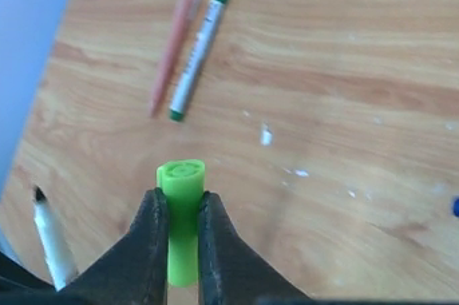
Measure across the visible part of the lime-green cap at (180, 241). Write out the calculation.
True span: about 3.4 cm
Edges: (180, 161), (180, 286)
Span in pixels = 286 - 161 = 125 px
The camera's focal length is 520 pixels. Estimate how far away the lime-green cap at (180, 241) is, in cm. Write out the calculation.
Depth = focal length * true span / span in pixels = 520 * 3.4 / 125 = 14.1 cm
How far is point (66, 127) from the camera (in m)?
0.608
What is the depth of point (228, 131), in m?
0.366
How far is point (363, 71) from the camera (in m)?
0.286
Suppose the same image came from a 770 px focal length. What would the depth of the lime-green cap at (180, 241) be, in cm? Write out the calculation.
Depth = focal length * true span / span in pixels = 770 * 3.4 / 125 = 20.9 cm
